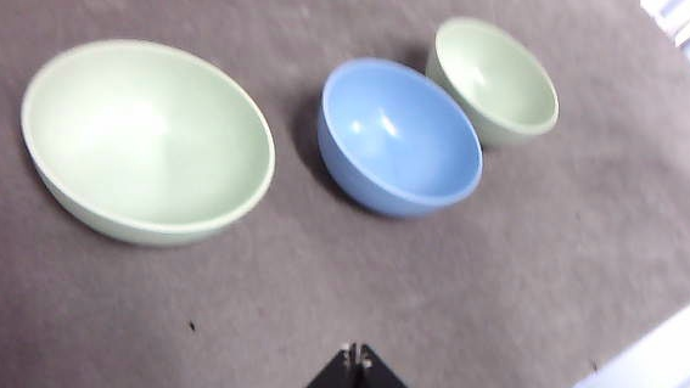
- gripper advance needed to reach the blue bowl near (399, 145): 36.2 cm.
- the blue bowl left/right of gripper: Right.
